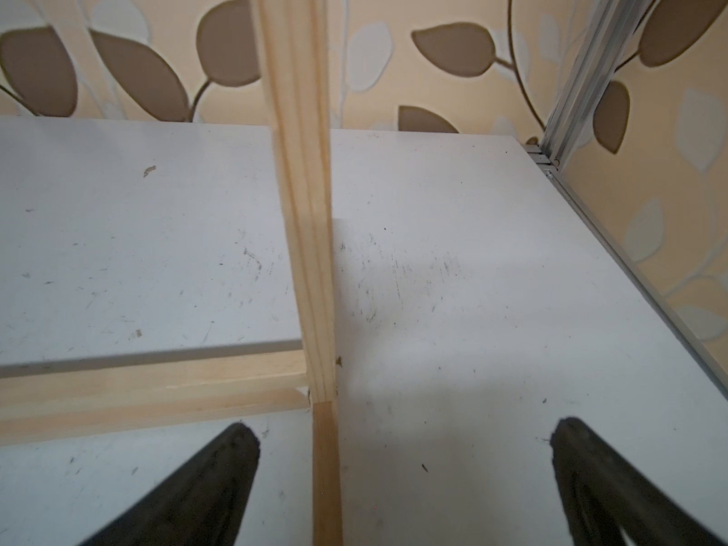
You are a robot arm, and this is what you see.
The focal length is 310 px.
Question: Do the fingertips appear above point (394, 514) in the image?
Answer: Yes

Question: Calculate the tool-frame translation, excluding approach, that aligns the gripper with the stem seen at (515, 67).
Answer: Right 13.9 cm; up 12.5 cm

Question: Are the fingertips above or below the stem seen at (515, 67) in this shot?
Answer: Below

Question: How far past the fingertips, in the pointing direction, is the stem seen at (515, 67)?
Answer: Roughly 37.8 cm

